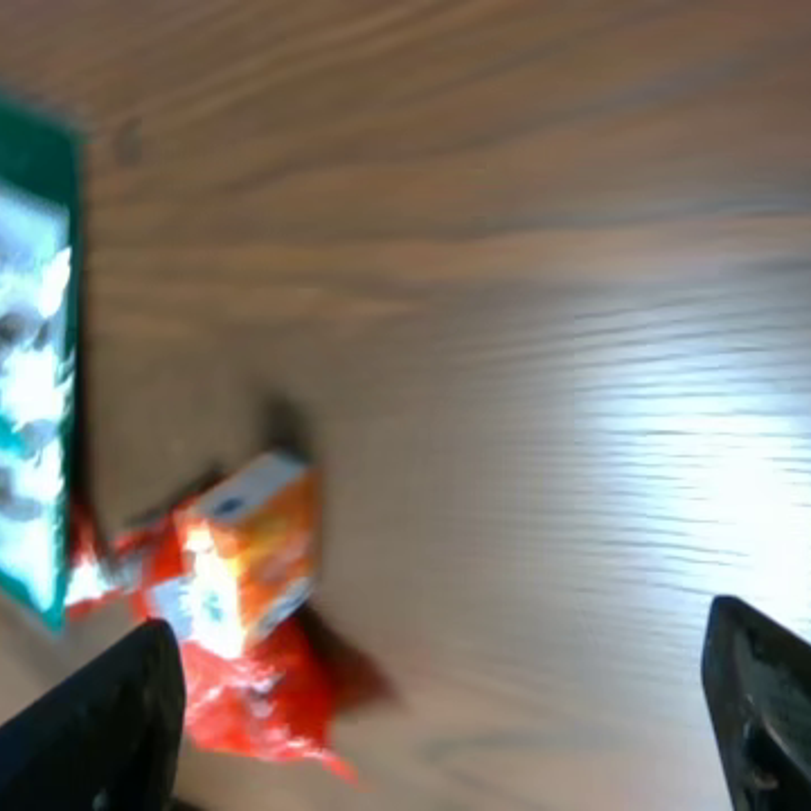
Ignoring left-right and up-down, how far ahead of the fingers along the gripper's pointing direction is the orange box at pixel (246,526) (millimetres)? Just the number.
Answer:
161
How far must I translate sideways so my jaws align with the orange box at pixel (246,526) (millimetres)? Just the number. Use signs: + is right.
Answer:
-68
